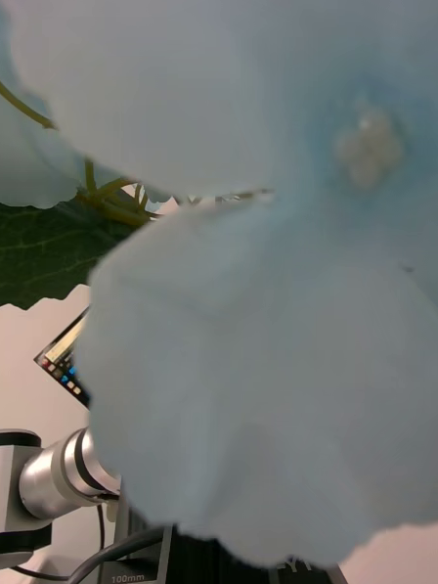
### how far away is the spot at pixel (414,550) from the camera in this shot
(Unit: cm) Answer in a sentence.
It's about 39.4 centimetres away.

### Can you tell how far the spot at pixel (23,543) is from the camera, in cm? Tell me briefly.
Approximately 42.3 centimetres.

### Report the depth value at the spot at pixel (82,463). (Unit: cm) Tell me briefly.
37.5 centimetres from the camera.

